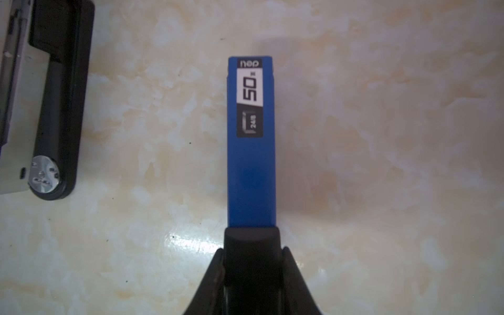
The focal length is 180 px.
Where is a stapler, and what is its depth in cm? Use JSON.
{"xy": [48, 31], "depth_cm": 11.9}
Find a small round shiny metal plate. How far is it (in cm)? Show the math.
Pixel: (44, 172)
Opposite edges: (42, 193), (47, 156)
Size in pixels = √((47 - 42)² + (193 - 156)²) = 37 px
Real size ≈ 2.8 cm
Depth = focal length · real size / size in pixels = 180 · 2.8 / 37 = 13.6 cm
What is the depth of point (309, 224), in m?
0.136
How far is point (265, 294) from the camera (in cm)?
7.4
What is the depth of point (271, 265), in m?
0.075
